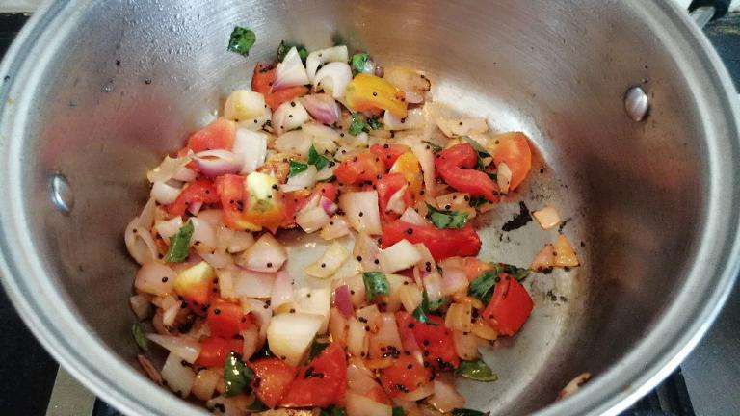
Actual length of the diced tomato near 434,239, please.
0.039 m
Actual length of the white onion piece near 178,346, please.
0.020 m
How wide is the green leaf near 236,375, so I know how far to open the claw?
0.011 m
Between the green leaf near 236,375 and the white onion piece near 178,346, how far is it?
0.025 m
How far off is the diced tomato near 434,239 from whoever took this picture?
0.347 m
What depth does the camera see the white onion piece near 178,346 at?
0.317 m
